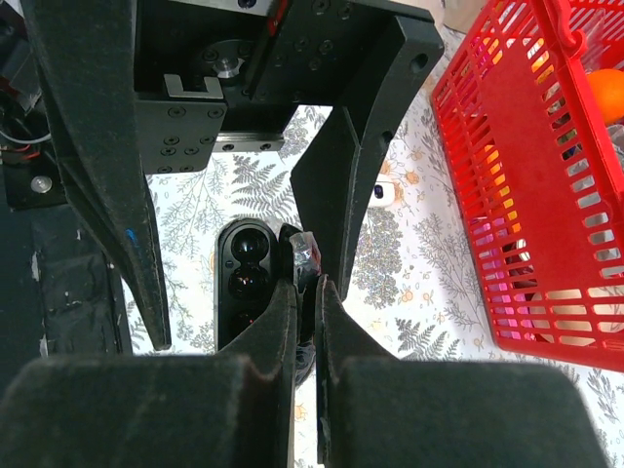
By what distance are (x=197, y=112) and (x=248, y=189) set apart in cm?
32.8

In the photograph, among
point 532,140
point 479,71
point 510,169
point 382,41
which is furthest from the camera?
point 479,71

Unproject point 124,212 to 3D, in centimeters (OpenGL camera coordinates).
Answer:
(-5.8, 0.8, -11.8)

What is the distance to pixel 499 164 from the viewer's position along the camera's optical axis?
1.454 ft

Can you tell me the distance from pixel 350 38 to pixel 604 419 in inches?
24.14

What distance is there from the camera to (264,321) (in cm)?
9.9

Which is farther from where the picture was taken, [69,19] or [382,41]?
[382,41]

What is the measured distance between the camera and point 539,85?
1.202 feet

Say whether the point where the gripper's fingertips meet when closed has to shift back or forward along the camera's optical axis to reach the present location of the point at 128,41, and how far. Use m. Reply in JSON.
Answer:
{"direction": "back", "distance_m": 0.057}

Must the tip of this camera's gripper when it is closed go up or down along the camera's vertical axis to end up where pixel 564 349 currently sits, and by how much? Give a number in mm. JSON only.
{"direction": "down", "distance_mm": 92}

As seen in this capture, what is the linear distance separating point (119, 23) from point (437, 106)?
1.762ft

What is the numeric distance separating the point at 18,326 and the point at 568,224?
1.776ft

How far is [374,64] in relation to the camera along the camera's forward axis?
14.1 cm

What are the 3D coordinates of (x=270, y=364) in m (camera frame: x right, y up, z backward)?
(-0.008, -0.023, -0.071)

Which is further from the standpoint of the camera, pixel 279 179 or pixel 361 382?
pixel 279 179

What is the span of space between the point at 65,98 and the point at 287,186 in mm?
391

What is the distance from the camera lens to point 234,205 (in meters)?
0.462

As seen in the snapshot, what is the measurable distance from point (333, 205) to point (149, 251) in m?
0.080

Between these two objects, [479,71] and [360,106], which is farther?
[479,71]

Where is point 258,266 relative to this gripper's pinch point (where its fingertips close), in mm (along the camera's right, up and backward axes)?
(-20, 8, -1)

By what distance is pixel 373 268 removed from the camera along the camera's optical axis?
0.483 meters

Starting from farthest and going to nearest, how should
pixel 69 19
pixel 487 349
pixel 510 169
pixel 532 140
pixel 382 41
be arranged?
pixel 487 349, pixel 510 169, pixel 532 140, pixel 382 41, pixel 69 19

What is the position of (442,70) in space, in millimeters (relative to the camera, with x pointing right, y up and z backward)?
(204, 264, -598)

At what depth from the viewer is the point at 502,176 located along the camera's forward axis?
1.484ft

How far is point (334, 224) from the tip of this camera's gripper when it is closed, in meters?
0.036

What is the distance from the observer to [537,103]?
0.371 meters

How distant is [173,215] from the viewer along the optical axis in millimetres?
441
